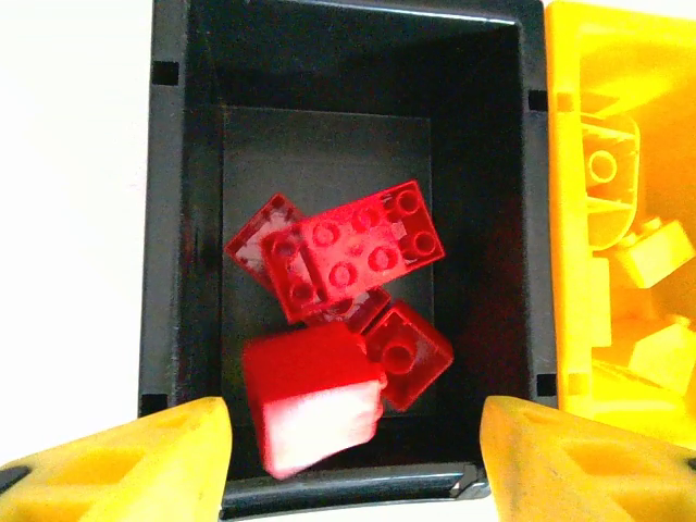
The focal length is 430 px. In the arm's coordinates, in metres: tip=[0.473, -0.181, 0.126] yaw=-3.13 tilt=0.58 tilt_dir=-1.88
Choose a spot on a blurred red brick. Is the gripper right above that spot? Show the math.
Blurred red brick: pixel (315, 397)
Where the gripper would land: (328, 384)
Gap right in the picture ≈ -0.004 m
Gap up in the picture ≈ -0.004 m
Picture right, in the arm's axes = (cos(yaw), sin(yaw)) = (cos(-3.13), sin(-3.13)) = (-1.000, -0.012)
Picture up, in the arm's axes = (-sin(yaw), cos(yaw)) = (0.012, -1.000)
Move = gap right × picture right + gap up × picture up = -0.004 × (-1.000, -0.012) + (-0.004) × (0.012, -1.000) = (0.004, 0.004) m
Target = tip + move = (0.473, -0.181) + (0.004, 0.004) = (0.477, -0.177) m
Distance to move = √(0.004² + 0.004²) = 0.006 m
Lined up (within 0.02 m)? 0.006 < 0.02, so yes
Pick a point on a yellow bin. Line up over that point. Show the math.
Yellow bin: pixel (566, 218)
Where the gripper would land: (328, 384)
Gap right in the picture ≈ 0.073 m
Gap up in the picture ≈ 0.051 m
Picture right, in the arm's axes = (cos(yaw), sin(yaw)) = (cos(-3.13), sin(-3.13)) = (-1.000, -0.012)
Picture up, in the arm's axes = (-sin(yaw), cos(yaw)) = (0.012, -1.000)
Move = gap right × picture right + gap up × picture up = 0.073 × (-1.000, -0.012) + 0.051 × (0.012, -1.000) = (-0.072, -0.052) m
Target = tip + move = (0.473, -0.181) + (-0.072, -0.052) = (0.401, -0.233) m
Distance to move = √((-0.072)² + (-0.052)²) = 0.089 m
Lined up before the move (within 0.02 m)? 0.089 ≥ 0.02, so no
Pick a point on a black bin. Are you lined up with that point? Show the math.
Black bin: pixel (163, 218)
Where the gripper would land: (328, 384)
Gap right in the picture ≈ -0.046 m
Gap up in the picture ≈ 0.049 m
Picture right, in the arm's axes = (cos(yaw), sin(yaw)) = (cos(-3.13), sin(-3.13)) = (-1.000, -0.012)
Picture up, in the arm's axes = (-sin(yaw), cos(yaw)) = (0.012, -1.000)
Move = gap right × picture right + gap up × picture up = -0.046 × (-1.000, -0.012) + 0.049 × (0.012, -1.000) = (0.047, -0.048) m
Target = tip + move = (0.473, -0.181) + (0.047, -0.048) = (0.520, -0.229) m
Distance to move = √(0.047² + (-0.048)²) = 0.067 m
Lined up (within 0.02 m)? 0.067 ≥ 0.02, so no
